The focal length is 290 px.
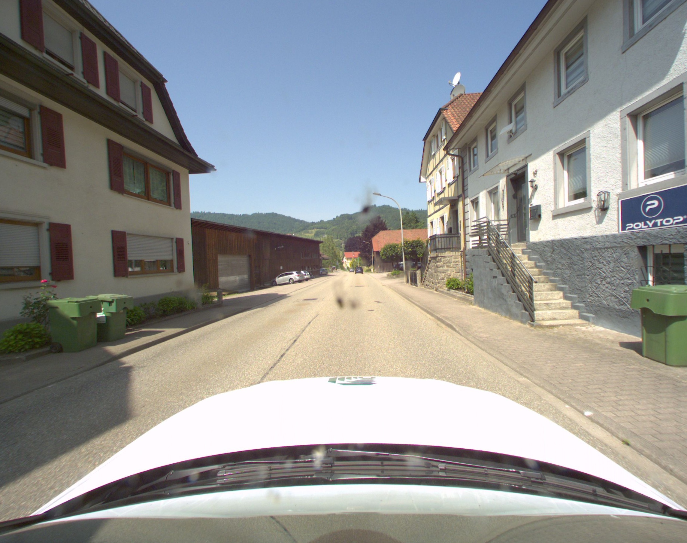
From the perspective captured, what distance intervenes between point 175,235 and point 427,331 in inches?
451

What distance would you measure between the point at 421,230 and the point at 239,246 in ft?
140

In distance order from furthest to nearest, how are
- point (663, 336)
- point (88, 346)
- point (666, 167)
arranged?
point (88, 346) > point (666, 167) > point (663, 336)

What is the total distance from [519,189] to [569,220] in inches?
111

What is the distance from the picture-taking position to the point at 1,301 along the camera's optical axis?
666 centimetres

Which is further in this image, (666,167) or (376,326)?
(376,326)

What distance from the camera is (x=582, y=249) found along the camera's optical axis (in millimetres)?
6393

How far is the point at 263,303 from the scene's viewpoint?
14.7m

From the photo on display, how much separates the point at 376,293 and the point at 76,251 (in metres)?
12.8

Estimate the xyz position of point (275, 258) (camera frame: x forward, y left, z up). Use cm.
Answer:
(4164, 971, 188)

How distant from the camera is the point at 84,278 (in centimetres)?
858

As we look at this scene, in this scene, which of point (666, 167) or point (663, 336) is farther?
point (666, 167)

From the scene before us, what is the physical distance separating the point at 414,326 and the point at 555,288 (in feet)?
11.9

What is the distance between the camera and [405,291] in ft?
53.4

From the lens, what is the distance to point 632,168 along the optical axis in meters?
5.31

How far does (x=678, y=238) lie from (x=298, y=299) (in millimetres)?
13465

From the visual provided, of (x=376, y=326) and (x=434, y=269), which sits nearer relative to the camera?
(x=376, y=326)

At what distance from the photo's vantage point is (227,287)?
31.5 metres

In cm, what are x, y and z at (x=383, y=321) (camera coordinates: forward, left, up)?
(814, -113, -139)

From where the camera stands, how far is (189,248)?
1381 cm

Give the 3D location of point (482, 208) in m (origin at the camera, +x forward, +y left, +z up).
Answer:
(11.74, -5.69, 2.55)

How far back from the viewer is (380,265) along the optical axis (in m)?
60.8

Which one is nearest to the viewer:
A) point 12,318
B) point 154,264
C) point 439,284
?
point 12,318
